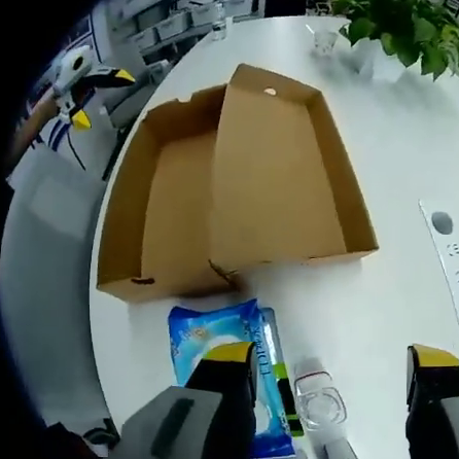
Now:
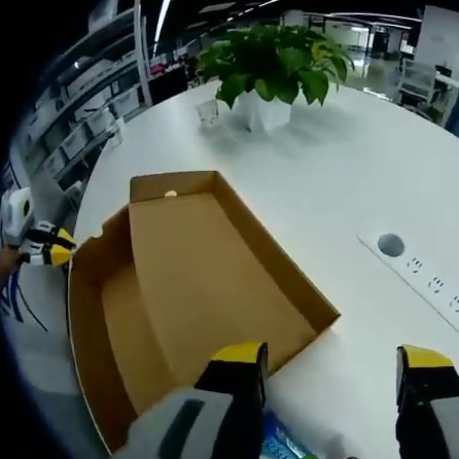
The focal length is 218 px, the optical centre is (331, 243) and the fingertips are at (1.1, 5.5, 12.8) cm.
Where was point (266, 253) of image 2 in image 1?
[337, 174]
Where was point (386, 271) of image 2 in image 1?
[428, 241]
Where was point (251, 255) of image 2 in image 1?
[323, 170]
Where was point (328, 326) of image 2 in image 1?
[361, 252]
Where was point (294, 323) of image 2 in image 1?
[334, 237]
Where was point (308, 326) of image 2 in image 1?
[342, 244]
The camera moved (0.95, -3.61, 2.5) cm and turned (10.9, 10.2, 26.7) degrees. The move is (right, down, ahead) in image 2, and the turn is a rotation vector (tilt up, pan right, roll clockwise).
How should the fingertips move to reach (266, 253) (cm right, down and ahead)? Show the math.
Match in image 1: (337, 174)
Lens distortion: too large to triangulate
Depth by eye ≈ 25.3 cm
Right of the camera ≈ -7.8 cm
Down from the camera ≈ 1.2 cm
From the fingertips = (right, down, depth) - fingertips = (-7.8, 1.2, 25.3) - (1.1, 5.5, 12.8) = (-8.9, -4.3, 12.5) cm
Between the fingers? no
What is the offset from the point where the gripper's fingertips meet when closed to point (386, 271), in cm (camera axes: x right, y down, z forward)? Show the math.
Match in image 1: (428, 241)
Lens distortion: too large to triangulate
Depth by eye ≈ 28.8 cm
Right of the camera ≈ 7.5 cm
Down from the camera ≈ 3.7 cm
From the fingertips = (right, down, depth) - fingertips = (7.5, 3.7, 28.8) - (1.1, 5.5, 12.8) = (6.4, -1.8, 16.0) cm
Between the fingers? no
